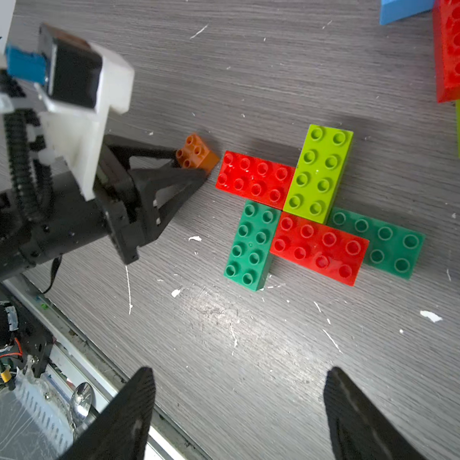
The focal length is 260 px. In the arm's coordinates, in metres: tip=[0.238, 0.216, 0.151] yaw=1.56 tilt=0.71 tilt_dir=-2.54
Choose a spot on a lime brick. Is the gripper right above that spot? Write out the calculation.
Lime brick: pixel (321, 172)
Going straight down, the gripper lands at: (317, 311)
Gap right in the image: about 0.013 m
Gap up in the image: about 0.099 m
Image right, in the arm's axes = (cos(yaw), sin(yaw)) = (cos(1.56), sin(1.56)) = (0.011, 1.000)
Image up, in the arm's axes = (-sin(yaw), cos(yaw)) = (-1.000, 0.011)
Move = gap right * image right + gap up * image up = 0.013 * (0.011, 1.000) + 0.099 * (-1.000, 0.011) = (-0.099, 0.014) m
Goal = tip + move = (0.238, 0.216) + (-0.099, 0.014) = (0.139, 0.230) m
Distance to move = sqrt((-0.099)^2 + 0.014^2) = 0.100 m
Lined up (within 0.02 m)? 0.100 >= 0.02, so no
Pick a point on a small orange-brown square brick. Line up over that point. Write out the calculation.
Small orange-brown square brick: pixel (196, 153)
Going straight down, the gripper lands at: (317, 311)
Gap right in the image: about -0.107 m
Gap up in the image: about 0.138 m
Image right, in the arm's axes = (cos(yaw), sin(yaw)) = (cos(1.56), sin(1.56)) = (0.011, 1.000)
Image up, in the arm's axes = (-sin(yaw), cos(yaw)) = (-1.000, 0.011)
Move = gap right * image right + gap up * image up = -0.107 * (0.011, 1.000) + 0.138 * (-1.000, 0.011) = (-0.139, -0.105) m
Goal = tip + move = (0.238, 0.216) + (-0.139, -0.105) = (0.099, 0.111) m
Distance to move = sqrt((-0.139)^2 + (-0.105)^2) = 0.174 m
Lined up already (within 0.02 m)? 0.174 >= 0.02, so no
